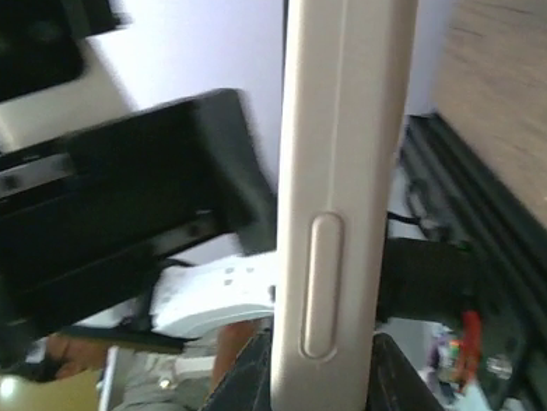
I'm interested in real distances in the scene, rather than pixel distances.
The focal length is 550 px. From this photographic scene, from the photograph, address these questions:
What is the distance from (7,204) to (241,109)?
0.295ft

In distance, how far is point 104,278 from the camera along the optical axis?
0.213 meters

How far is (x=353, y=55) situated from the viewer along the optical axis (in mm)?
49

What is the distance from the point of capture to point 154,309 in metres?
0.553

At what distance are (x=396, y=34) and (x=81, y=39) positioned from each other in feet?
0.568

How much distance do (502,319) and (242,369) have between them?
32.2 centimetres

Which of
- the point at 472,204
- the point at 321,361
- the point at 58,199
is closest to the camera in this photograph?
the point at 321,361

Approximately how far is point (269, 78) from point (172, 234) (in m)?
0.472

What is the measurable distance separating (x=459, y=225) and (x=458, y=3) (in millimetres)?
246

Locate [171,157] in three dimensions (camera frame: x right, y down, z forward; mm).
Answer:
(-39, -19, 215)

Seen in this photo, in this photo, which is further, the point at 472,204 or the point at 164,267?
the point at 472,204

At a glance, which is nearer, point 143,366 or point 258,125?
point 258,125

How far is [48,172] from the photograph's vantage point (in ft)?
0.663

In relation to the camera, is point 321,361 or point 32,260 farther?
point 32,260

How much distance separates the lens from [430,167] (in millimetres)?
568

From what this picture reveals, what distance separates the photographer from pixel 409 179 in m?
0.632

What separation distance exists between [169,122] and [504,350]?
0.880 ft

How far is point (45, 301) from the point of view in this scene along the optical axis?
0.675 ft

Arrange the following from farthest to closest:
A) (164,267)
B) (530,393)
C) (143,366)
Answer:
(143,366) → (530,393) → (164,267)

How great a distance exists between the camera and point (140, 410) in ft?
4.745

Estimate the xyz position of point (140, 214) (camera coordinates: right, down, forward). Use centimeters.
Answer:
(-5.1, 0.3, 21.8)

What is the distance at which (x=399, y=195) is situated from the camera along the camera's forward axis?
659 mm

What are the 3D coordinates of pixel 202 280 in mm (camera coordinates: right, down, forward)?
(-64, 67, 505)
